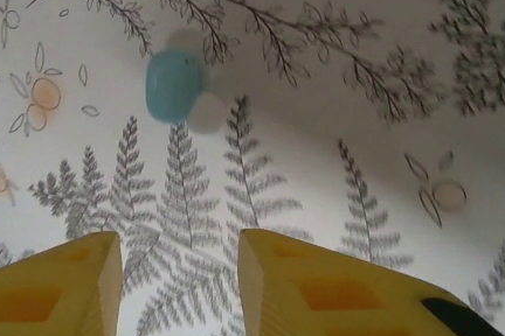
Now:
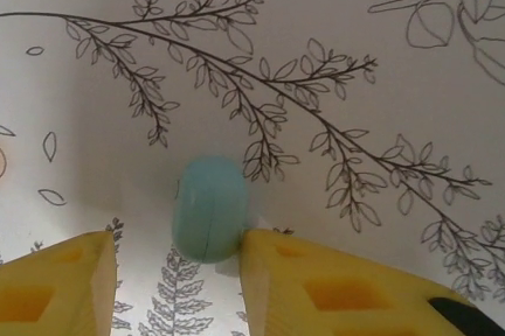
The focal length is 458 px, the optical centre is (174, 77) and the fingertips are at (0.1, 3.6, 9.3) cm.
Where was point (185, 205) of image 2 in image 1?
[151, 90]
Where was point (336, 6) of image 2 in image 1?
out of view
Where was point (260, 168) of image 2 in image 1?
[215, 54]
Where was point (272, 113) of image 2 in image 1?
[214, 12]
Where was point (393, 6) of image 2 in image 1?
out of view
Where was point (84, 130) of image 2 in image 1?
[101, 57]
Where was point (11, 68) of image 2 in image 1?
[52, 28]
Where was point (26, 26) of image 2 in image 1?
out of view
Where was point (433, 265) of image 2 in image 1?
[359, 100]
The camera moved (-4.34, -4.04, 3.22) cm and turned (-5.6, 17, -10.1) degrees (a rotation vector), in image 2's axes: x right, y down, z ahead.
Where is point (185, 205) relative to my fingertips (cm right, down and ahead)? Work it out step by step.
In image 1: (151, 90)
Lens distortion: small
With the camera's turn undone = (151, 90) rotated by (5.6, -17, 10.1) degrees = (11, 27)
Parallax in y = 27 − 205 = -178 px
Pixels from centre = 27 − 77 = -50 px
Depth = (focal length × move down − pixels from centre × move ahead) ÷ parallax = (458 × (-4.04) − (-50) × 3.22) ÷ (-178) = (-1850.32 − (-161)) ÷ (-178) = -1689.32 ÷ (-178) = 9.5 cm
Right of the camera = (x − centre x) × depth ÷ focal length = (185 − 174) × 9.5 ÷ 458 = 0.2 cm
Down from the camera = (y − centre y) × depth ÷ focal length = (205 − 77) × 9.5 ÷ 458 = 2.7 cm
Offset = (right, down, depth) − fingertips = (0.2, 2.7, 9.5) − (0.1, 3.6, 9.3) = (0.1, -0.9, 0.2) cm
If I closed now, would that point be between the fingertips? maybe
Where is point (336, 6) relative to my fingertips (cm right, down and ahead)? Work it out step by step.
In image 1: out of view, so can't triangulate
Depth ≈ 9.1 cm
Right of the camera = (x − centre x) × depth ÷ focal length = (336 − 174) × 9.1 ÷ 458 = 3.2 cm
Down from the camera = (y − centre y) × depth ÷ focal length = (6 − 77) × 9.1 ÷ 458 = -1.4 cm
Offset = (right, down, depth) − fingertips = (3.2, -1.4, 9.1) − (0.1, 3.6, 9.3) = (3.1, -5.0, -0.2) cm
If I closed now, would that point be between the fingertips? no
